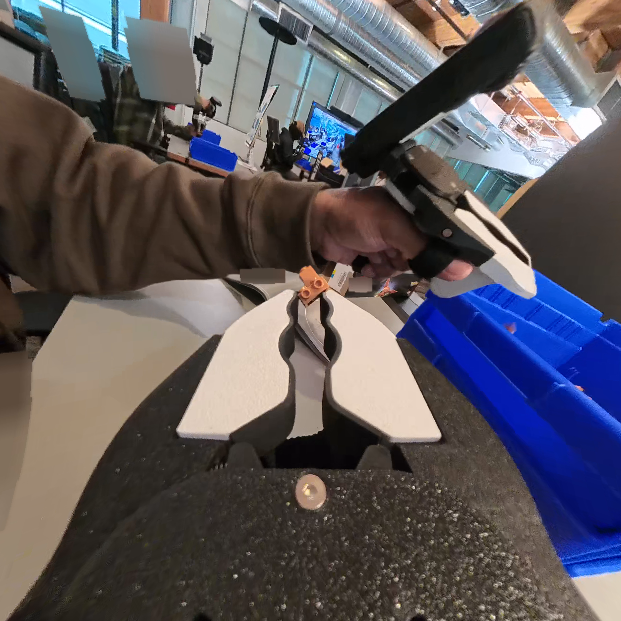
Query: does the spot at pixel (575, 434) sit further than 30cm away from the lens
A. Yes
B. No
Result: B
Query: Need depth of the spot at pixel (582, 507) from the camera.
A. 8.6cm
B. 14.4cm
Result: B
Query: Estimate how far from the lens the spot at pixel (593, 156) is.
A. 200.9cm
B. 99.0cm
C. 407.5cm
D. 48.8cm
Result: D
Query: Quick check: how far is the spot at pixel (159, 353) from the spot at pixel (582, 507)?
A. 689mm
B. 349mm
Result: B
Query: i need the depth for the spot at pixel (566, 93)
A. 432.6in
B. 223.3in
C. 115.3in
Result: C
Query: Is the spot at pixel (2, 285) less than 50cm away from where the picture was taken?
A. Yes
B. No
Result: A
